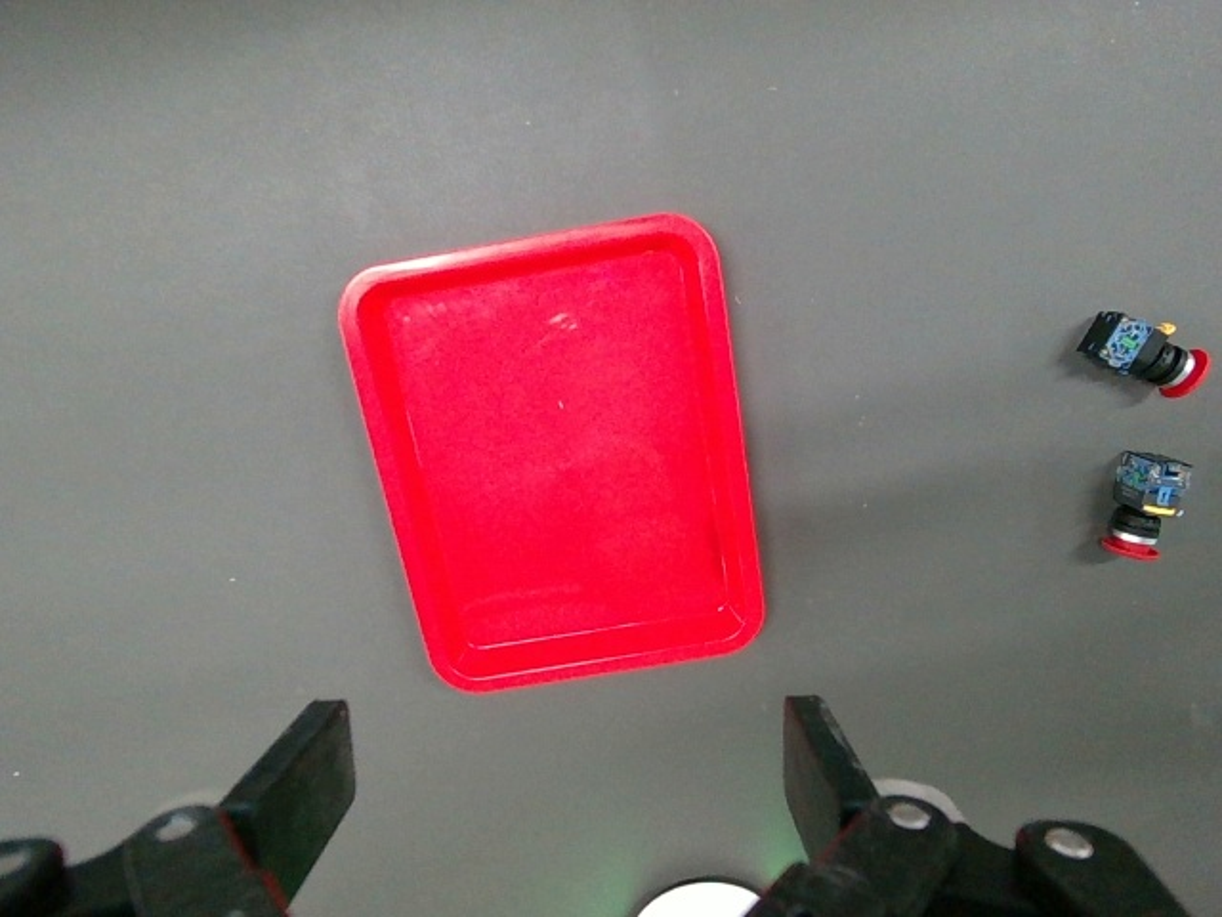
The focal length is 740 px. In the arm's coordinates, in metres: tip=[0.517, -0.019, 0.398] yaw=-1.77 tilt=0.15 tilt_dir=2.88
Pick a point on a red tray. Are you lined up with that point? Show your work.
Red tray: at (545, 377)
Going straight down, the gripper lands at: (607, 424)
Error right in the image ≈ -0.045 m
Error up in the image ≈ 0.037 m
Image right, in the arm's axes = (cos(yaw), sin(yaw)) = (cos(-1.77), sin(-1.77)) = (-0.198, -0.980)
Image up, in the arm's axes = (-sin(yaw), cos(yaw)) = (0.980, -0.198)
Move = error right * image right + error up * image up = -0.045 * (-0.198, -0.980) + 0.037 * (0.980, -0.198) = (0.045, 0.037) m
New position = tip + move = (0.517, -0.019) + (0.045, 0.037) = (0.562, 0.018) m
Distance to move = sqrt(0.045^2 + 0.037^2) = 0.058 m
Lined up (within 0.02 m)? 0.058 >= 0.02, so no
